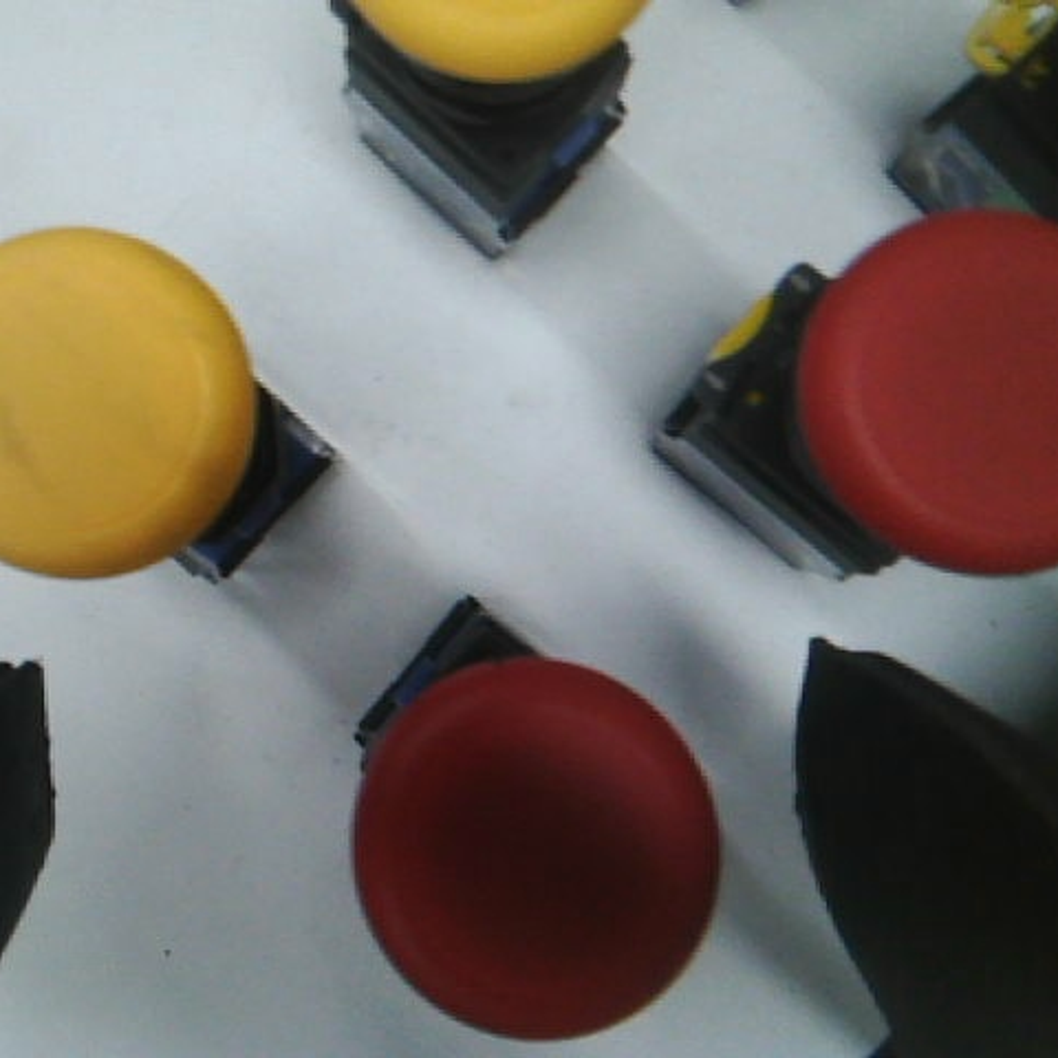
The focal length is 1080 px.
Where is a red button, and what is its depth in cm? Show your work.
Pixel: (536, 843)
Opposite edges: (362, 757), (702, 940)
Span in the image = sqrt((702 - 362)^2 + (940 - 757)^2) = 386 px
Real span ≈ 4.0 cm
Distance from the camera = focal length * real span / span in the image = 1080 * 4.0 / 386 = 11.2 cm
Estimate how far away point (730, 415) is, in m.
0.154
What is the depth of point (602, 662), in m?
0.190
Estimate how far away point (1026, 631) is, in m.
0.189
